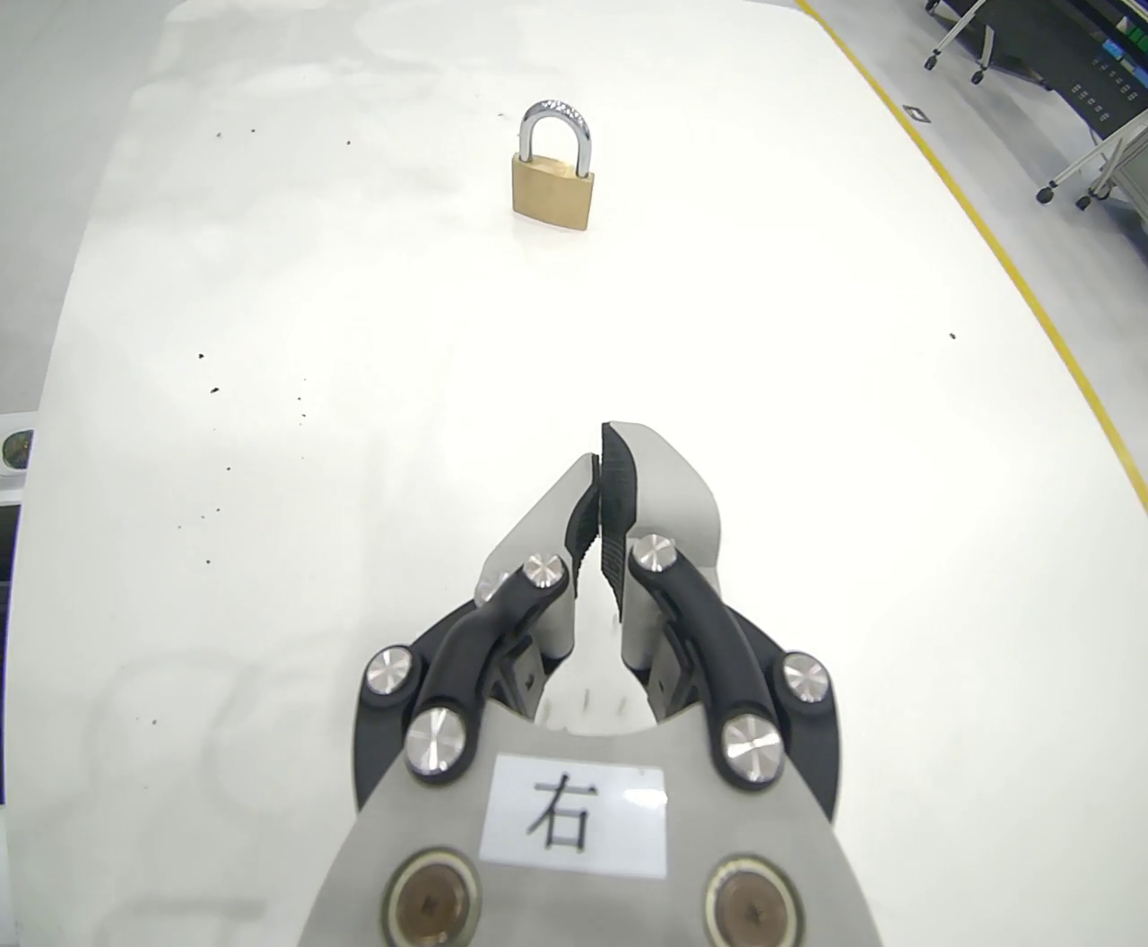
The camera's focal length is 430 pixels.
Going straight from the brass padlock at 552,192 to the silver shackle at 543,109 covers 3.8 centimetres.
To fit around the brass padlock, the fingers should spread 4.1 centimetres.
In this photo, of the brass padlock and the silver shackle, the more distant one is the brass padlock.
